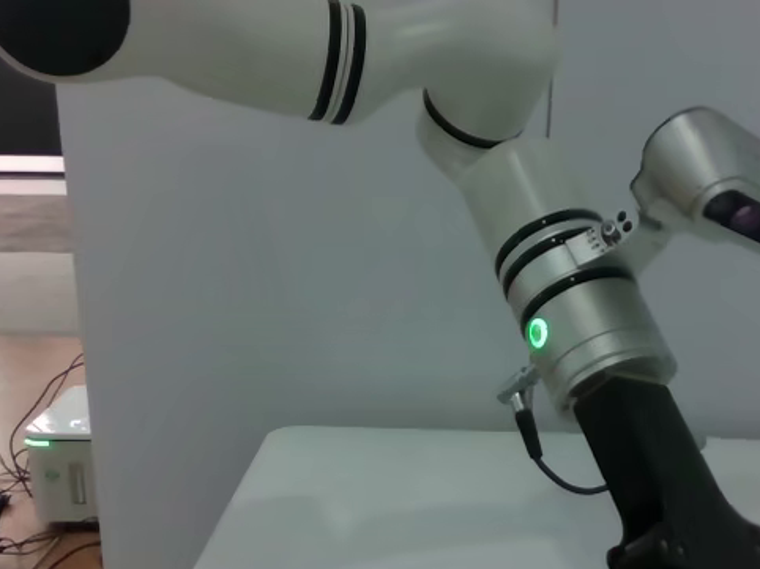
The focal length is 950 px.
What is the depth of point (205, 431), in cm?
85.1
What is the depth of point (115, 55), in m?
0.385
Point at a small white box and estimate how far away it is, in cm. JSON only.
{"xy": [63, 456], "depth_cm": 227.0}
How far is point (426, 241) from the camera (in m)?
0.787
